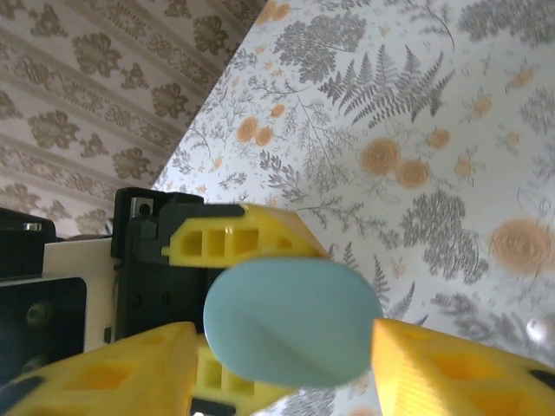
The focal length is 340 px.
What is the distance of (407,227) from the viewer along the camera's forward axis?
306 mm

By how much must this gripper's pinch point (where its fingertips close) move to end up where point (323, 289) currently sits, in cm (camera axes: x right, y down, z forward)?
(1.2, -1.0, 1.4)

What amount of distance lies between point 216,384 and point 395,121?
11.94 inches

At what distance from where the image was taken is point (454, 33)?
1.098ft

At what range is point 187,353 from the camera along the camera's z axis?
0.085 meters

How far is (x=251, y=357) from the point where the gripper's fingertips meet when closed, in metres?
0.024

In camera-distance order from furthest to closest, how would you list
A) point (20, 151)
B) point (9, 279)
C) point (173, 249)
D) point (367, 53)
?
point (20, 151) > point (367, 53) > point (173, 249) > point (9, 279)

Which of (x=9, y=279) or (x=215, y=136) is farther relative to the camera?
(x=215, y=136)

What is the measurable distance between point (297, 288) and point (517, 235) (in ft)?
0.738

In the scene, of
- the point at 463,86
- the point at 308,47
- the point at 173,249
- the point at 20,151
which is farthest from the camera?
the point at 20,151

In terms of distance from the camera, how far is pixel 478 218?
0.892 feet

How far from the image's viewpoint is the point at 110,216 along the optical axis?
67.1 cm

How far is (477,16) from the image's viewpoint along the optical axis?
32.5 cm

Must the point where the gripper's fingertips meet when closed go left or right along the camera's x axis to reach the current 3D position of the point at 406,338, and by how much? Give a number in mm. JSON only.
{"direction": "right", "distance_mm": 28}

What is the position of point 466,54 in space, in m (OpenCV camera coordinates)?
(0.179, -0.147, 0.320)

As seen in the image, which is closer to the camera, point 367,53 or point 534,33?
point 534,33

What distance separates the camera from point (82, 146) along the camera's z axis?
581 millimetres

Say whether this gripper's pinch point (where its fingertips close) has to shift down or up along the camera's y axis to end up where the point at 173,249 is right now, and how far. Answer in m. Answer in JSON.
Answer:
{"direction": "up", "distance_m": 0.019}

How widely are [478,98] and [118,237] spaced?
0.312 m

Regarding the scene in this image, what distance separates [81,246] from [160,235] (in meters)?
0.037

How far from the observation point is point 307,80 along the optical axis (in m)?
0.444

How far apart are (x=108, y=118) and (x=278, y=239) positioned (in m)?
0.571

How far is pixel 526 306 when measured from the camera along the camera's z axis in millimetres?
236

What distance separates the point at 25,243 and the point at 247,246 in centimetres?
7.8

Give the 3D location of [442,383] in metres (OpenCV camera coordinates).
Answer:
(0.029, 0.031, 0.060)

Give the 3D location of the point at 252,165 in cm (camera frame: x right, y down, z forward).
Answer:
(-3.7, -5.6, 45.9)

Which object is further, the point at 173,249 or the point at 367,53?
the point at 367,53
